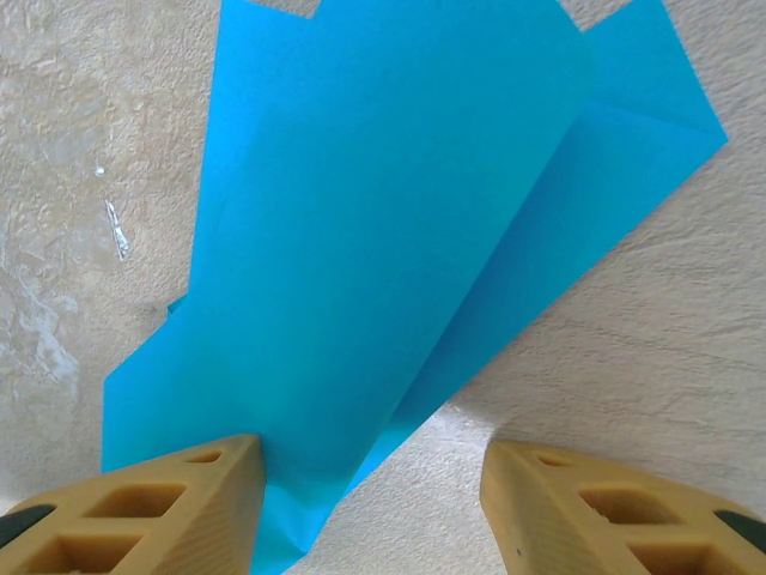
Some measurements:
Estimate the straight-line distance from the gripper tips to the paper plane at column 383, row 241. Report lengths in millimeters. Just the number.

47

